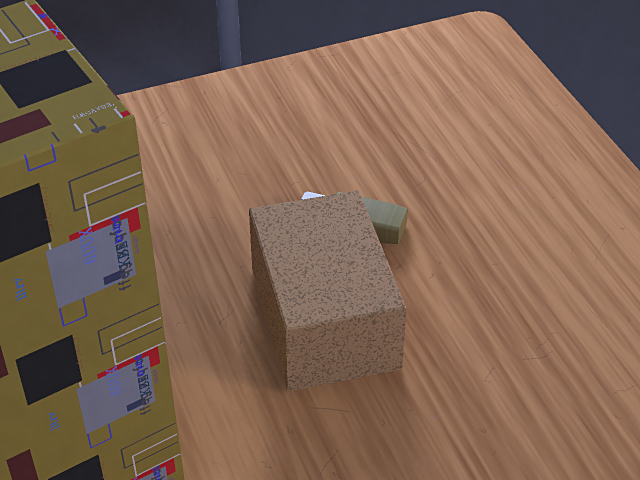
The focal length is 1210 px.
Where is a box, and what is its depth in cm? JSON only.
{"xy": [326, 290], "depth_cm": 50.1}
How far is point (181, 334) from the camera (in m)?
0.538
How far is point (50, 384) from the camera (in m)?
0.388
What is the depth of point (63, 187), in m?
0.341
